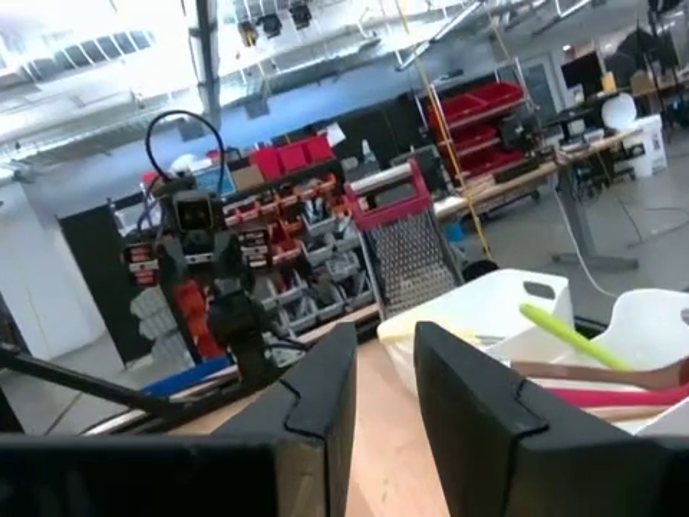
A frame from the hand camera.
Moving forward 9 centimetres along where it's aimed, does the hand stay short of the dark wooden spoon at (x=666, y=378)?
yes
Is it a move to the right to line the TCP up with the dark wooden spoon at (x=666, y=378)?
yes
